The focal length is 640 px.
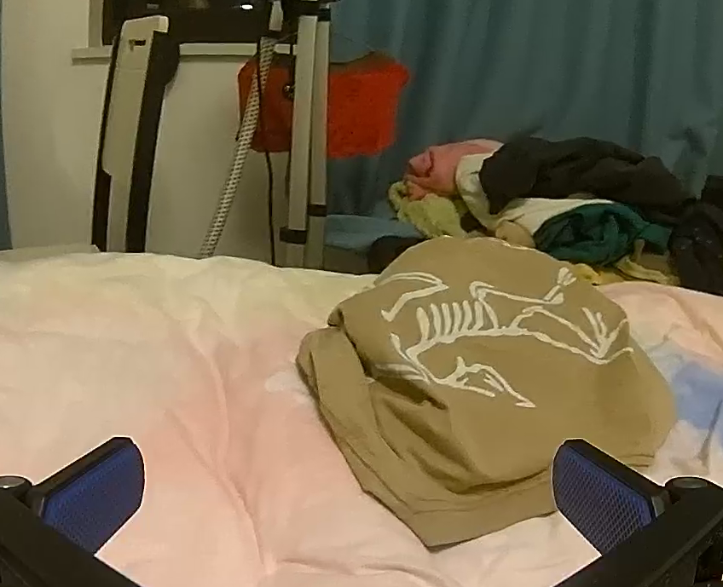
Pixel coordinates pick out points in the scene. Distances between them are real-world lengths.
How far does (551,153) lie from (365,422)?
3.267 feet

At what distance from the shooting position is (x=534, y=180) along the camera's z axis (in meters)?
1.226

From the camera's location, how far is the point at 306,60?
40.61 inches

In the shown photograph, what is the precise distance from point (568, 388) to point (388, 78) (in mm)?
916

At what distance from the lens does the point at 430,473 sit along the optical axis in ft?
1.221

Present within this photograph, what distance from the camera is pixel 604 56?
59.66 inches

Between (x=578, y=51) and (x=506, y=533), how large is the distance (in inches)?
58.41

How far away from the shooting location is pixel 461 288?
19.39 inches

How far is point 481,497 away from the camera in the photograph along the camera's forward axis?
36.2 cm

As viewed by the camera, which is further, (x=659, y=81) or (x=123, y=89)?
(x=659, y=81)

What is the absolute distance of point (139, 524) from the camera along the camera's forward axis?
32.2 centimetres

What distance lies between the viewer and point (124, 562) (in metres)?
0.295

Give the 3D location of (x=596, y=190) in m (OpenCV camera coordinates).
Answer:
(0.483, -0.211, 1.231)

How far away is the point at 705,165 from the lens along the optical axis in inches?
60.92

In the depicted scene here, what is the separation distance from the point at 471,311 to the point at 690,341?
285 millimetres

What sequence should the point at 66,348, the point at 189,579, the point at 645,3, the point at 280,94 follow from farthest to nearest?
the point at 645,3, the point at 280,94, the point at 66,348, the point at 189,579

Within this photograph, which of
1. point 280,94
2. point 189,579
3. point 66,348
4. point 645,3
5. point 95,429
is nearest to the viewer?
point 189,579

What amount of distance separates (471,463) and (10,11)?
5.932ft

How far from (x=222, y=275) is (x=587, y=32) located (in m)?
1.313

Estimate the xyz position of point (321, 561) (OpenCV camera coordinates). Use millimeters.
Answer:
(-20, 140, 310)

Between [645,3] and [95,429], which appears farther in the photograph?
[645,3]

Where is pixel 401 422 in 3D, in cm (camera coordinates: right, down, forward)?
(2.5, 8.0, 38.8)
